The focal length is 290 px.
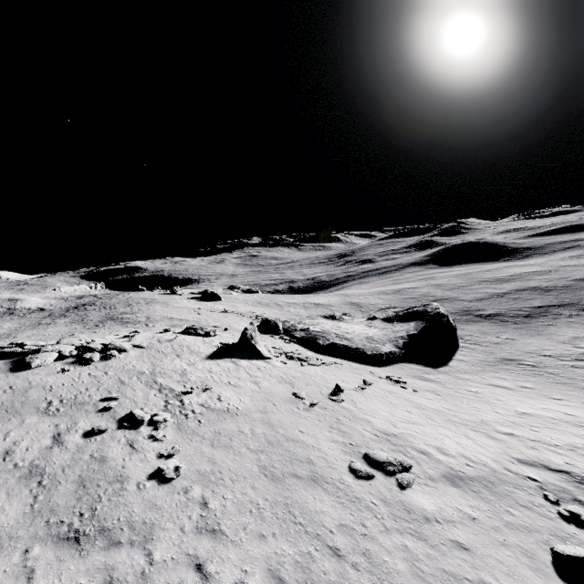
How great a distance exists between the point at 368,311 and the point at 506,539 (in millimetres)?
55065

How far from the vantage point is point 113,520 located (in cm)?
927

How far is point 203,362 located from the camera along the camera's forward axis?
22.3 metres

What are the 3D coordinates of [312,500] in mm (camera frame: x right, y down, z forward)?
(759, 7710, 10797)

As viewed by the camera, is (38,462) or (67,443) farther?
(67,443)

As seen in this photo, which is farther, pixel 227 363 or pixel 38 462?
pixel 227 363

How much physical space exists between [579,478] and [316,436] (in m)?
12.4

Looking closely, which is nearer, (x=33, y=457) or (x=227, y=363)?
(x=33, y=457)

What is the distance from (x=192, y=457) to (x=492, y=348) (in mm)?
40784

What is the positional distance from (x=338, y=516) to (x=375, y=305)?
205ft

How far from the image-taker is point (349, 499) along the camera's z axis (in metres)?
11.0

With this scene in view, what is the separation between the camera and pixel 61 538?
339 inches

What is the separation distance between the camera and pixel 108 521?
9227mm

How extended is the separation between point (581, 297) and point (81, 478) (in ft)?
238

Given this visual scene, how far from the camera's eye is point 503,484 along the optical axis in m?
12.8

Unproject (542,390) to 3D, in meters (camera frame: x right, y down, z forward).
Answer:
(21.19, 8.30, 24.70)

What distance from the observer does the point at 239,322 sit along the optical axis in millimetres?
45500

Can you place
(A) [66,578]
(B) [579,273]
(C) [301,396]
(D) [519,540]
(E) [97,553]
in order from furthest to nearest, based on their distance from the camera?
(B) [579,273]
(C) [301,396]
(D) [519,540]
(E) [97,553]
(A) [66,578]

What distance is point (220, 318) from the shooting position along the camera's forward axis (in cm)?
4622

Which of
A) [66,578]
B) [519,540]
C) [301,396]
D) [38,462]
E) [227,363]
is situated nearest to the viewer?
[66,578]

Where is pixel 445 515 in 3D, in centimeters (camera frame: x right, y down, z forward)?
(568, 824, 1079)

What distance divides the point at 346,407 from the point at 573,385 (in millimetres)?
22265

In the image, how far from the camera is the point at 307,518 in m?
10.0
